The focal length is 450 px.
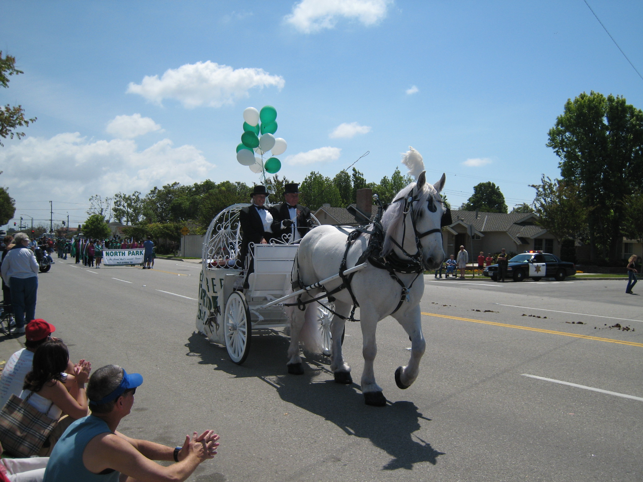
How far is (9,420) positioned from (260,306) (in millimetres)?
3844

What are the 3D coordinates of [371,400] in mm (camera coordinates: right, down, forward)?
(520, 1672, 4742)

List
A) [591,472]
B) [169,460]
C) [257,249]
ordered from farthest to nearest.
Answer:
[257,249], [591,472], [169,460]

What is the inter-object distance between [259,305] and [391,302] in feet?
9.26

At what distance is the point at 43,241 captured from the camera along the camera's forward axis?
32.5m

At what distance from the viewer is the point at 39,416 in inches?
118

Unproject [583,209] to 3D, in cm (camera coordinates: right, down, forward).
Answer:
(2202, -265, 3812)

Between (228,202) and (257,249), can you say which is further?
(228,202)

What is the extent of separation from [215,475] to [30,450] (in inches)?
50.6

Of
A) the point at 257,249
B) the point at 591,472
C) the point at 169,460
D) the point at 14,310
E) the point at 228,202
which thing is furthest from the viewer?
the point at 228,202

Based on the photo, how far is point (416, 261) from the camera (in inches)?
178

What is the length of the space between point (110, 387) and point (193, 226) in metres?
64.7

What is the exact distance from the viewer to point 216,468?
3.58 meters

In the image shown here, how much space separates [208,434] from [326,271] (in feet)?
10.4

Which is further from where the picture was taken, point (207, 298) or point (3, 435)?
point (207, 298)

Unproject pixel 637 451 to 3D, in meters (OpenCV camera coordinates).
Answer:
(2.62, 1.75, 3.77)

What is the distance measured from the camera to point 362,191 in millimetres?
37125

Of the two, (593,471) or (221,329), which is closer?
(593,471)

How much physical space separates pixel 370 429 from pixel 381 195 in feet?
206

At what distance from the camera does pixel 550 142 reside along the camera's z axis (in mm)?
45438

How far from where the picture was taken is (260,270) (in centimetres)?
664

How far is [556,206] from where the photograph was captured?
3772 cm

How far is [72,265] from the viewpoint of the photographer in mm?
32594
